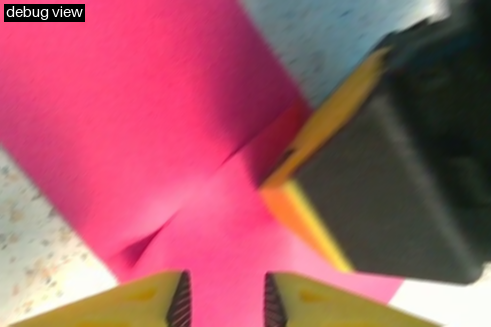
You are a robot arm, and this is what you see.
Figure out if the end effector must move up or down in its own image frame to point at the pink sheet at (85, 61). up
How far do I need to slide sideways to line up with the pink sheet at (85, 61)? 4.6 centimeters to the left
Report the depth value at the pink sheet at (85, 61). approx. 14.3 centimeters
